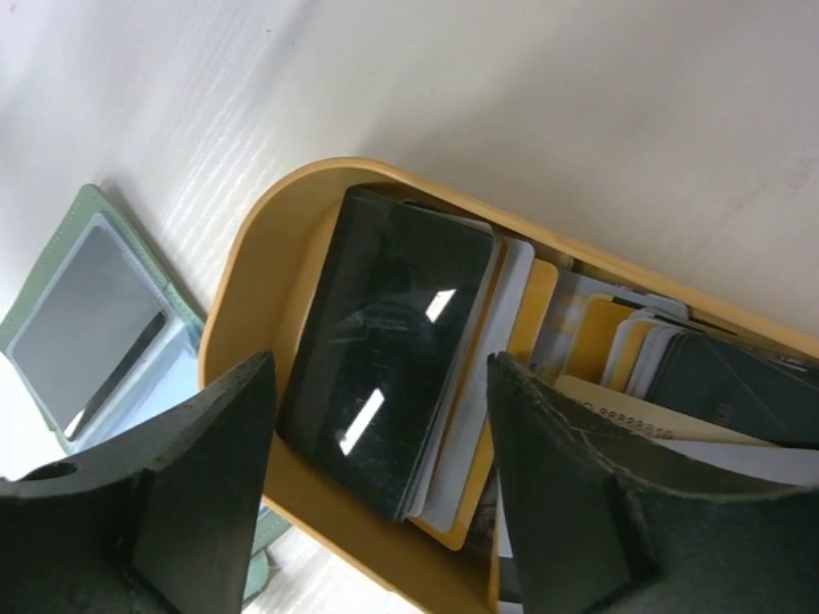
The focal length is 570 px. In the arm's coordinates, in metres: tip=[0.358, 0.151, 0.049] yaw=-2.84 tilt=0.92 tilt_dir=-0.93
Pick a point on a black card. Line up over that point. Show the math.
Black card: pixel (406, 268)
Going straight down, the gripper lands at: (395, 356)
Error right in the image ≈ 0.003 m
Error up in the image ≈ 0.024 m
Image right, in the arm's axes = (cos(yaw), sin(yaw)) = (cos(-2.84), sin(-2.84)) = (-0.955, -0.297)
Image up, in the arm's axes = (-sin(yaw), cos(yaw)) = (0.297, -0.955)
Move = error right · image right + error up · image up = 0.003 · (-0.955, -0.297) + 0.024 · (0.297, -0.955) = (0.004, -0.024) m
New position = tip + move = (0.358, 0.151) + (0.004, -0.024) = (0.362, 0.127) m
Length of the move = √(0.004² + (-0.024)²) = 0.024 m
Lined up before the move (within 0.02 m)? 0.024 ≥ 0.02, so no
